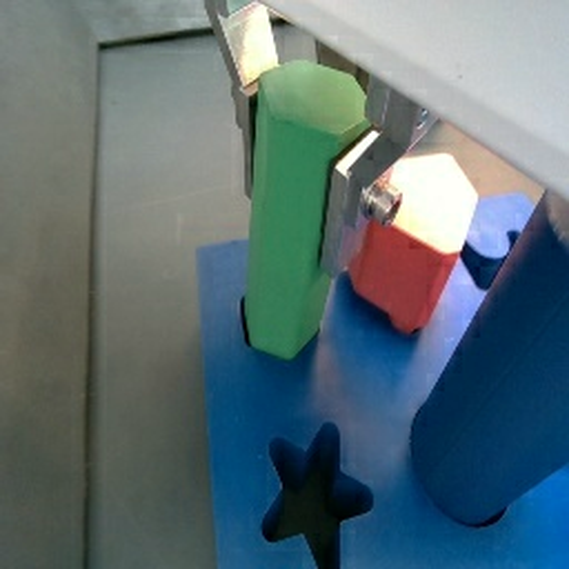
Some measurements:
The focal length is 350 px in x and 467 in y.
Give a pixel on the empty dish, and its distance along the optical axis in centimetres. No empty dish in view.
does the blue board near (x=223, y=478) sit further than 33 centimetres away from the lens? No.
